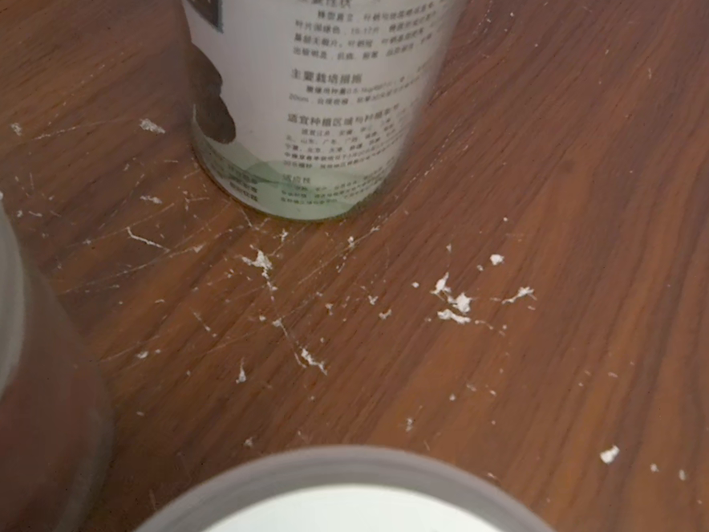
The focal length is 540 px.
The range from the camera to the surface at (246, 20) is 128 millimeters.
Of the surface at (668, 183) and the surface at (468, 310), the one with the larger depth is the surface at (668, 183).
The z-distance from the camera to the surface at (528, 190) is 220 millimeters.
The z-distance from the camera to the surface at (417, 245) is 197 millimeters.
